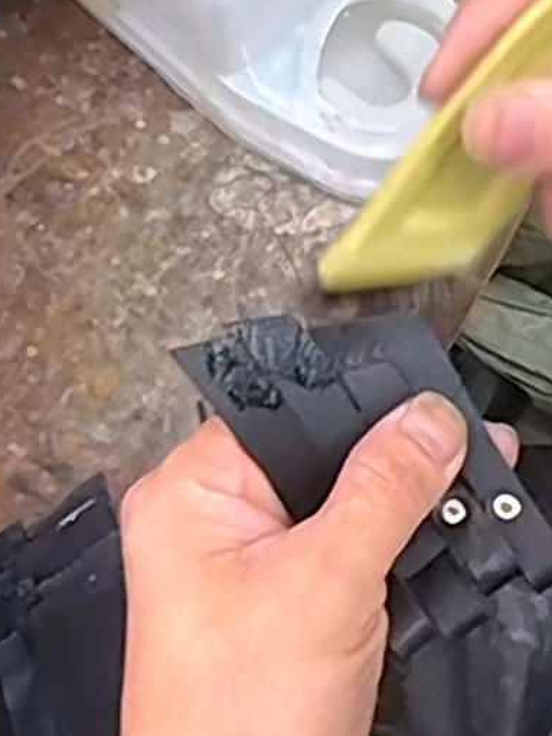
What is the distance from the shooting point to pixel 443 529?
0.254 meters

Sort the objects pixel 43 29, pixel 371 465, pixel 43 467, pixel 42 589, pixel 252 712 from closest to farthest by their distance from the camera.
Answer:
pixel 252 712
pixel 371 465
pixel 42 589
pixel 43 467
pixel 43 29

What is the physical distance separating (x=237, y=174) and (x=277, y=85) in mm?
52

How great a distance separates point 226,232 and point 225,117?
50 millimetres

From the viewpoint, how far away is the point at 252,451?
0.248 m

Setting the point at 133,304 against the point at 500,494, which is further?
the point at 133,304

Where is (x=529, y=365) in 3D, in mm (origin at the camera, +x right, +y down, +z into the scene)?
(166, -2, 669)

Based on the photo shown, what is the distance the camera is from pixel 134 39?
451mm

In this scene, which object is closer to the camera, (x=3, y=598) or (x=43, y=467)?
(x=3, y=598)

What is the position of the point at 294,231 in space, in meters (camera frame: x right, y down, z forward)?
(0.008, -0.058, 0.432)

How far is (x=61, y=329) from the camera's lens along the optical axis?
0.427 meters

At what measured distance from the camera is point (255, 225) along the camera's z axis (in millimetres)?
433

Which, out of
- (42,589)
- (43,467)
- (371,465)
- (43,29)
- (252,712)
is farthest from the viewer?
(43,29)

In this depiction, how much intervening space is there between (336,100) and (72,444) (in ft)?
0.571

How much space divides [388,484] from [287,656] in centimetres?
4.4

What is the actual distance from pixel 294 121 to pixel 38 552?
0.615 ft

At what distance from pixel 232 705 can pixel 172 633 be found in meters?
0.021

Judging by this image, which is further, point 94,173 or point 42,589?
point 94,173

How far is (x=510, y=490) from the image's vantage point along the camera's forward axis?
0.255m

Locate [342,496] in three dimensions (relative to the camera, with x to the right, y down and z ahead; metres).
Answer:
(0.015, 0.029, 0.236)

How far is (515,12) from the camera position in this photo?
0.206 meters

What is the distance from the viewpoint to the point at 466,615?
247mm

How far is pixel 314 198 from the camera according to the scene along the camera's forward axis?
435mm
